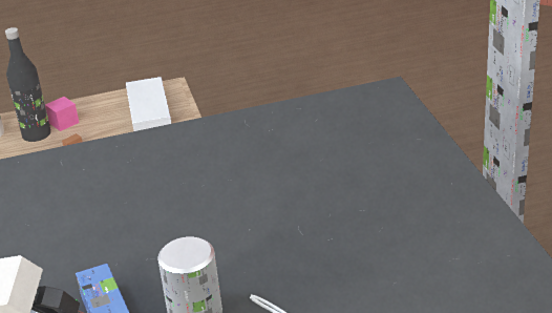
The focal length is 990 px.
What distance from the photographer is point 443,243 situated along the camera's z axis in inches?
56.75

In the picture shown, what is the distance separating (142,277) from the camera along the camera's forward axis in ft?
4.679

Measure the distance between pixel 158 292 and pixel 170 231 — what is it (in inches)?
5.49

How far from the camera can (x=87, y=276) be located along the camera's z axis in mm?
1369

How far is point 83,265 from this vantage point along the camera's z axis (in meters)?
1.460

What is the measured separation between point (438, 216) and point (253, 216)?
281mm

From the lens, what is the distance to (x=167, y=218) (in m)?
1.540

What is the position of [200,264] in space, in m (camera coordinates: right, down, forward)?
(-0.096, 0.138, 1.269)

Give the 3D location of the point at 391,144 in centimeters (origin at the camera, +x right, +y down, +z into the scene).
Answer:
(19.5, -2.0, 166.9)

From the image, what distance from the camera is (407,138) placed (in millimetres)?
1682

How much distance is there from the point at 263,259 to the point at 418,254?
22.2 centimetres

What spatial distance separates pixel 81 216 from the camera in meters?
1.562

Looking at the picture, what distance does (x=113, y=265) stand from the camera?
1.455 m
